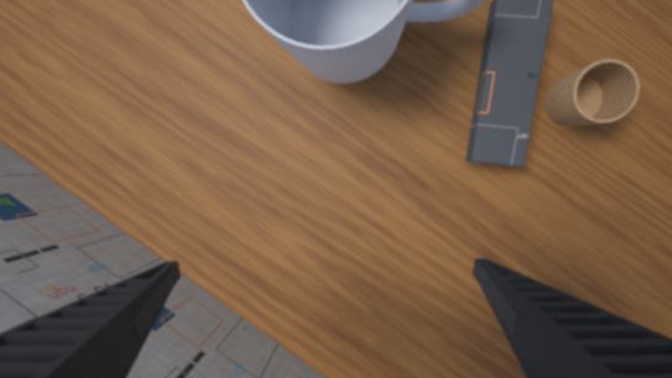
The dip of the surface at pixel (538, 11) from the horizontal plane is 0°.
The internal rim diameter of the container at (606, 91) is 2.9 cm.
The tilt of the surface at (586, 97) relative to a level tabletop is 0°.
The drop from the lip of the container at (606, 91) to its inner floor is 2.9 cm.
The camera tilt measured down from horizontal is 82°.
